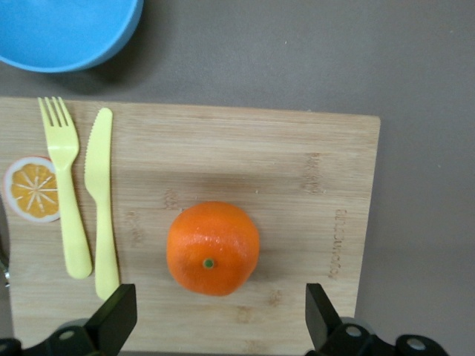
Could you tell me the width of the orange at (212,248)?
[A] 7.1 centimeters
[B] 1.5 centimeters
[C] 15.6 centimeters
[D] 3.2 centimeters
A

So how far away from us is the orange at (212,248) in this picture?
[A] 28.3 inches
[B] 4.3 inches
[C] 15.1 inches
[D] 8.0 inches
D

